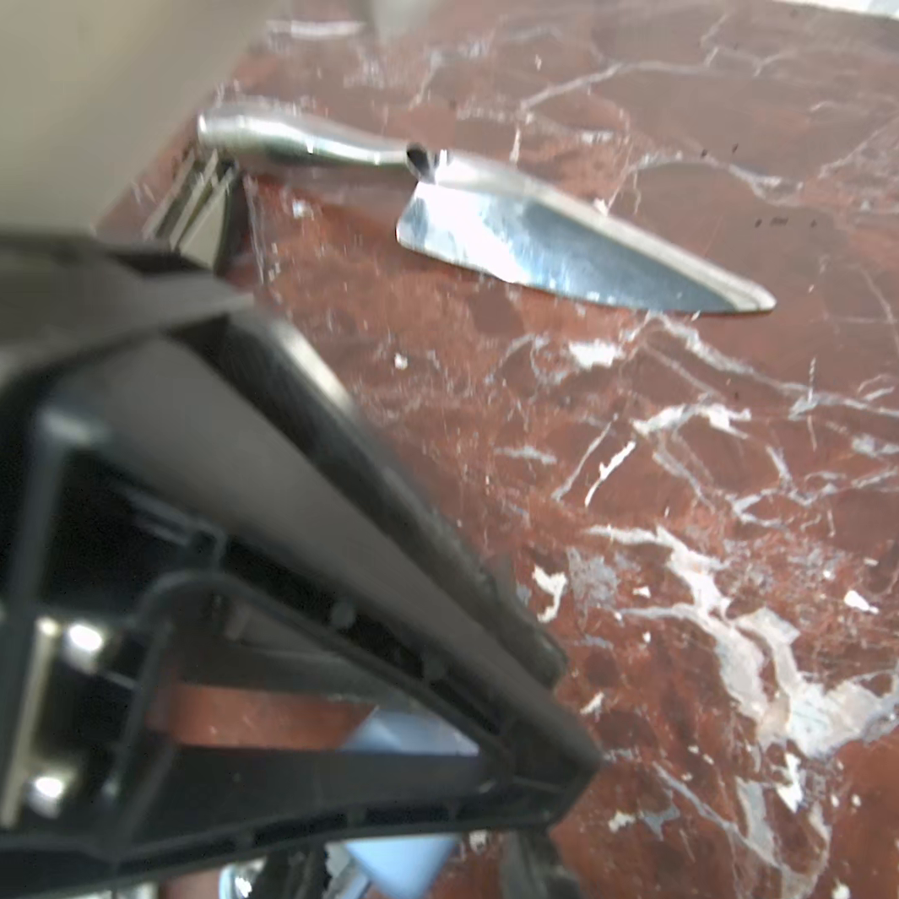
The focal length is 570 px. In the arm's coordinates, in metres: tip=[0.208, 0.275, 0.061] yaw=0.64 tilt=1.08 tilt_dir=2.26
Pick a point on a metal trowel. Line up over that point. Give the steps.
Metal trowel: pixel (537, 235)
Where the gripper would land: (400, 836)
Offset right in the image: about 0.057 m
Offset up in the image: about 0.223 m
Image right, in the arm's axes = (cos(yaw), sin(yaw)) = (cos(0.64), sin(0.64)) = (0.802, 0.597)
Image up, in the arm's axes = (-sin(yaw), cos(yaw)) = (-0.597, 0.802)
Move = offset right * image right + offset up * image up = 0.057 * (0.802, 0.597) + 0.223 * (-0.597, 0.802) = (-0.087, 0.213) m
Goal = tip + move = (0.208, 0.275) + (-0.087, 0.213) = (0.121, 0.488) m
Length of the move = sqrt((-0.087)^2 + 0.213^2) = 0.230 m
Already lined up (within 0.02 m)? 0.230 >= 0.02, so no
